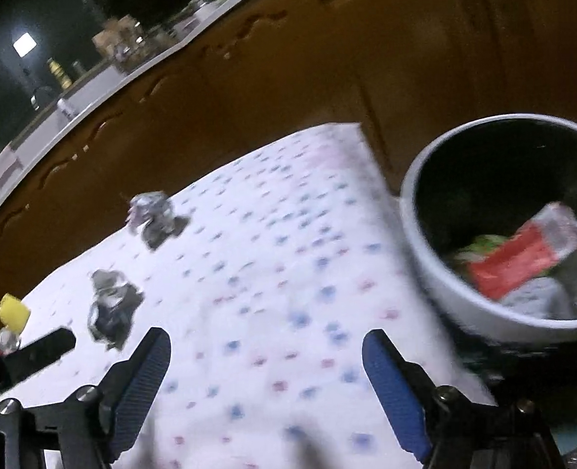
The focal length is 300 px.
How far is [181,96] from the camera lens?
134.7 cm

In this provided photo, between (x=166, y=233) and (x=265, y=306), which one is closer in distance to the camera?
(x=265, y=306)

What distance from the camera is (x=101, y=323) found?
0.814ft

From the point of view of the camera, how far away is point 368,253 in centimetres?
20.7

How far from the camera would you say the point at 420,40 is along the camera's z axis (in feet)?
1.554

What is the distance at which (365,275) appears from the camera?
0.641ft

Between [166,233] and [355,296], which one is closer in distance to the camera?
[355,296]

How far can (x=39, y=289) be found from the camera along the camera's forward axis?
20.69 inches

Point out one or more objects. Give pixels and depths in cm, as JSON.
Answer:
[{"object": "bin", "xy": [421, 228], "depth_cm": 17.8}]

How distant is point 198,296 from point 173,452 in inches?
5.58

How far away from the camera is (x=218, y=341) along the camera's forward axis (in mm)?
214

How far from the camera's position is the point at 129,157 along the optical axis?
1312 millimetres

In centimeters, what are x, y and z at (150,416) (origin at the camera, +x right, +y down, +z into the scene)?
(-10.3, 13.8, 18.3)

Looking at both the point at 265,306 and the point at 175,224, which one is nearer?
the point at 265,306

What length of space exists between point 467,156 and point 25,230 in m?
1.705

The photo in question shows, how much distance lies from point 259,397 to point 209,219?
237 mm

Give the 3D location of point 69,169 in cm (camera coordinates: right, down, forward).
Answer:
(-104.0, -33.1, 116.3)

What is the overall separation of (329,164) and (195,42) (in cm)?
123.1
